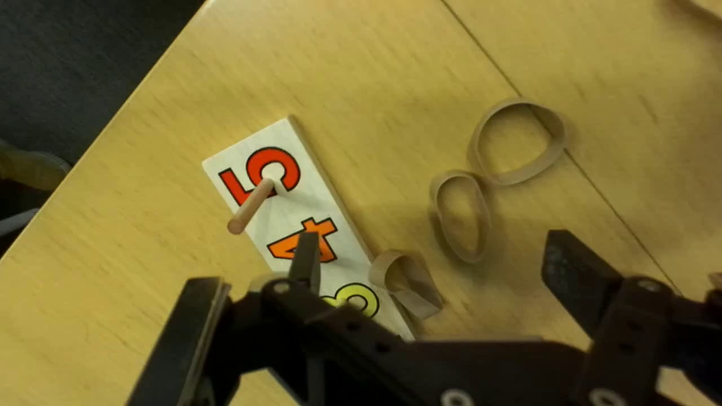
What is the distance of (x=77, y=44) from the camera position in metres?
0.922

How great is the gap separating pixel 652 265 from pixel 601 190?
0.057 metres

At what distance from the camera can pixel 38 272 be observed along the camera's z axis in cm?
25.9

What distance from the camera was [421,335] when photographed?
25.8 cm

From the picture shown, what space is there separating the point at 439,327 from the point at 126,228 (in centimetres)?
19.6

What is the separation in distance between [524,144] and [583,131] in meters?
0.028

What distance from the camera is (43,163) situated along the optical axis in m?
1.006

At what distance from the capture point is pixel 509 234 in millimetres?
227

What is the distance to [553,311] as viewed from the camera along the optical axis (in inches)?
9.63

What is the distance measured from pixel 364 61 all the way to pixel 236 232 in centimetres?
10.0

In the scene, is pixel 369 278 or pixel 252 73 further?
pixel 369 278

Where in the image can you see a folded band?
(423, 285)

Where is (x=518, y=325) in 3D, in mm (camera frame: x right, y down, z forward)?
(95, 74, 250)

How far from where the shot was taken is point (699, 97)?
0.632 feet

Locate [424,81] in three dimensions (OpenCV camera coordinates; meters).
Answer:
(0.031, -0.058, 0.199)

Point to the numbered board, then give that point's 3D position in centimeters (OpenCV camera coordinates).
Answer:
(308, 206), at (-2.7, 0.2, 21.6)

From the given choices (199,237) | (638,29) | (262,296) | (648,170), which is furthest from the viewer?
(199,237)

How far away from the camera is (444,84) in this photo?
19.9cm

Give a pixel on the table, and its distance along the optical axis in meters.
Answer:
[383,85], 0.201 meters

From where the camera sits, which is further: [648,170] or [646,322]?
[648,170]
